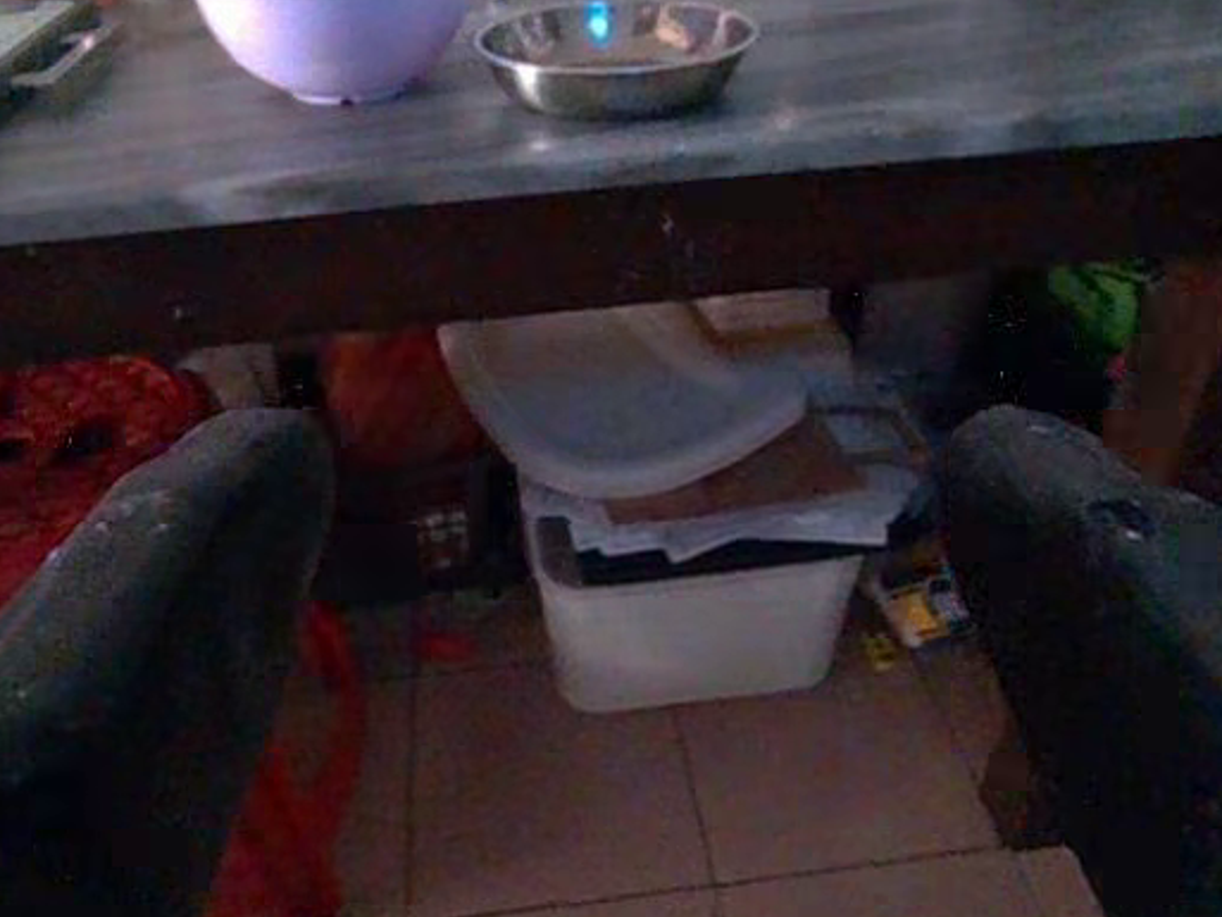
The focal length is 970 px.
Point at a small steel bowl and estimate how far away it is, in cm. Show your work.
Location: (587, 86)
Opposite edges: (484, 59), (739, 59)
Size in pixels = 739 - 484 = 255 px
Real size ≈ 11.0 cm
Depth = focal length × real size / size in pixels = 970 × 11.0 / 255 = 41.8 cm
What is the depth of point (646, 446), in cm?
87.1
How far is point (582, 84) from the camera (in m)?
0.402
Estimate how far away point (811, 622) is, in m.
0.929
